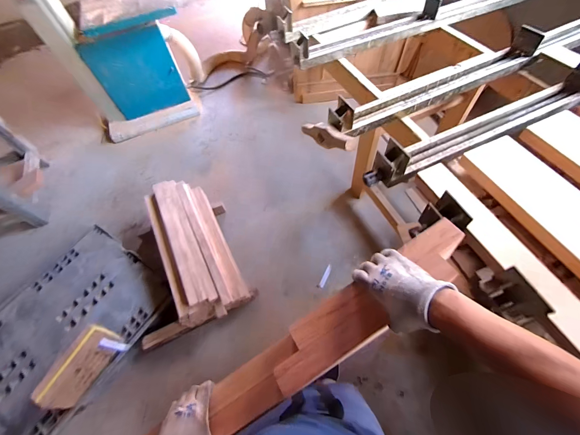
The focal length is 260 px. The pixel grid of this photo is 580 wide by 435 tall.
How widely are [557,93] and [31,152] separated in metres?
3.16

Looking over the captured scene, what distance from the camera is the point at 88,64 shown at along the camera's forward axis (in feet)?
5.93

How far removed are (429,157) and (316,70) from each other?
1393 millimetres

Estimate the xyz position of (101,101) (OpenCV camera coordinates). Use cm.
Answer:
(-148.5, -91.4, 203.1)

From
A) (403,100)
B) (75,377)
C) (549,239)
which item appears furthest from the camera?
(75,377)

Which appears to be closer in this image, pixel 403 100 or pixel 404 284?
pixel 404 284

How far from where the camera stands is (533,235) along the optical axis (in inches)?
28.23

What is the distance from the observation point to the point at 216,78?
7.789 feet

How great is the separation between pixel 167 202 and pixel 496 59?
1700 mm

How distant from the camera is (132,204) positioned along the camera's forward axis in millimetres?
1925

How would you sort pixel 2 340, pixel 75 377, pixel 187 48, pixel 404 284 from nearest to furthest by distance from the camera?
1. pixel 404 284
2. pixel 75 377
3. pixel 2 340
4. pixel 187 48

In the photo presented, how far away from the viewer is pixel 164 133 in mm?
2182

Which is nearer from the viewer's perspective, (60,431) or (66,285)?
(60,431)

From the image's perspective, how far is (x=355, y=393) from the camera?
0.76 m

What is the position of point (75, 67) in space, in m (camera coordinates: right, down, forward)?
(-1.520, -1.067, 1.828)

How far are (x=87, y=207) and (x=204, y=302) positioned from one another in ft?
4.67

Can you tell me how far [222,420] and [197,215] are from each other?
1.10m

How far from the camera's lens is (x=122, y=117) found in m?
2.12

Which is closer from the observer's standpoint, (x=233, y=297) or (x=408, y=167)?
(x=408, y=167)

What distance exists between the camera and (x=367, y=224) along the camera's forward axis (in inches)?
60.67

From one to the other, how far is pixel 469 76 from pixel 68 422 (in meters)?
2.38

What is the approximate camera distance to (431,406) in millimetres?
1075

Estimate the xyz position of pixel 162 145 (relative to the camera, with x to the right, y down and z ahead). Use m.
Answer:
(-1.059, -0.598, 2.132)
